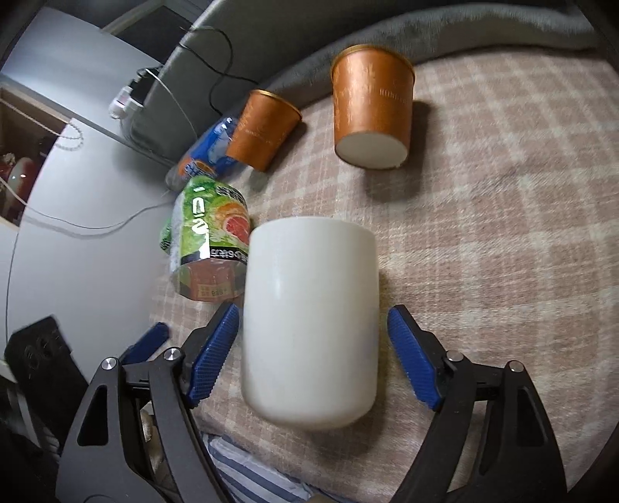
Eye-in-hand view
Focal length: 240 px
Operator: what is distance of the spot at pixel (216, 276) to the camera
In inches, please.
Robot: 7.6 in
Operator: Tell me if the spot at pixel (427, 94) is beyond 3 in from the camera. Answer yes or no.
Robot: Yes
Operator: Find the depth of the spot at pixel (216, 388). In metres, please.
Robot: 0.208 m
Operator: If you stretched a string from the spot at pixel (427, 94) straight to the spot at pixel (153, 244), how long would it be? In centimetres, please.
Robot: 62.7 cm
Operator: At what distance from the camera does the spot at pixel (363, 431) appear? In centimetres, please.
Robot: 11.4 cm
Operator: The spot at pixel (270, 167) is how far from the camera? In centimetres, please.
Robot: 28.2 cm
